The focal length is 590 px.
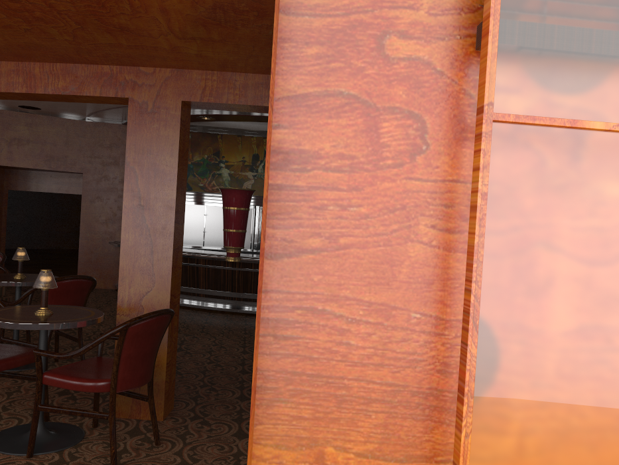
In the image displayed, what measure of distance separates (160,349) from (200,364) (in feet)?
5.10

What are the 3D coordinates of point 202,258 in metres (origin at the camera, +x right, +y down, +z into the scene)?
(-1.93, 0.46, 10.64)

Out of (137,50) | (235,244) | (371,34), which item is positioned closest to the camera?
(371,34)

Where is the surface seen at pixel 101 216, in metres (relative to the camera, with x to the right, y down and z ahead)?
(-4.47, -0.33, 12.66)

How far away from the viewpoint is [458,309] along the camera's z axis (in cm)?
132

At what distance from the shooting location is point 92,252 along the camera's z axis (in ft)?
41.6

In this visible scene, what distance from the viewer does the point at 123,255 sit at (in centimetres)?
378

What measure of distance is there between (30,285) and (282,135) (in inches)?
160

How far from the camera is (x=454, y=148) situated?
1314 mm

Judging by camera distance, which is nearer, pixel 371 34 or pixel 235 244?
pixel 371 34

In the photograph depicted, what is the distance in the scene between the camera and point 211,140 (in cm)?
1313

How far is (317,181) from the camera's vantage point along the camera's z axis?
1.30 m

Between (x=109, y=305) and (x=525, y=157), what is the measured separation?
10.3 m

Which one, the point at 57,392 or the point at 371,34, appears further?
the point at 57,392

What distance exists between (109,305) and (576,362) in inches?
406

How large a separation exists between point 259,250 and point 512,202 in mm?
12183

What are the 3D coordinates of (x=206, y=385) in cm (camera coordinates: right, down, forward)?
(-81, 120, 463)

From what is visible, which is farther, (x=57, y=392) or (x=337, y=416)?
(x=57, y=392)

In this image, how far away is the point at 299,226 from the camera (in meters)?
1.30

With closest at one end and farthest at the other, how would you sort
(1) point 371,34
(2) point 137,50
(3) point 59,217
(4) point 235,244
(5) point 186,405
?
1. (1) point 371,34
2. (2) point 137,50
3. (5) point 186,405
4. (4) point 235,244
5. (3) point 59,217

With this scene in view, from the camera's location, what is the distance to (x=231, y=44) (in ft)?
10.3

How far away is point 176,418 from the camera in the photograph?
3.85m

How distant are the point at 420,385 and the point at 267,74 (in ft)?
9.23
